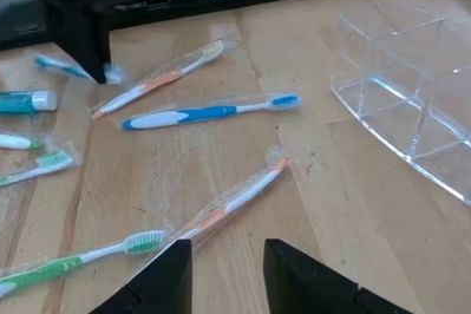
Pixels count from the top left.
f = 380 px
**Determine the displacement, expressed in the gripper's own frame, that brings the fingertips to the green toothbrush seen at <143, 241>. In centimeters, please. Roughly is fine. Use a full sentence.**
The TCP reaches the green toothbrush seen at <143, 241> after a tool-frame translation of 5 centimeters left, 8 centimeters down and 16 centimeters forward.

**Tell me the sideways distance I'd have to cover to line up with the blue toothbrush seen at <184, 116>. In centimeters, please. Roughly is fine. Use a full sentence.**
The arm's lateral step to align the jaws with the blue toothbrush seen at <184, 116> is 2 centimeters left.

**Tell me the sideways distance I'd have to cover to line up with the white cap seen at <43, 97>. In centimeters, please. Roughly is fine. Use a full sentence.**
The arm's lateral step to align the jaws with the white cap seen at <43, 97> is 18 centimeters left.

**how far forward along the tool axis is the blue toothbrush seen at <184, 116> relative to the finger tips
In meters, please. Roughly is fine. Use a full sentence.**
Only counting the approach direction, the blue toothbrush seen at <184, 116> is forward of the fingertip plane by 0.30 meters.

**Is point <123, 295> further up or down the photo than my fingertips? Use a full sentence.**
Point <123, 295> is further down in the photo.

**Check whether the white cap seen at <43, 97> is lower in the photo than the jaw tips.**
No.

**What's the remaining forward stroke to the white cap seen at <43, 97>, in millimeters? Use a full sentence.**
Depth-wise, along the approach, the white cap seen at <43, 97> lies in front of the fingers by 358 millimeters.

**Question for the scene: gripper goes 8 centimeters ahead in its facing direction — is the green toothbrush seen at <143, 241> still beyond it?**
Yes

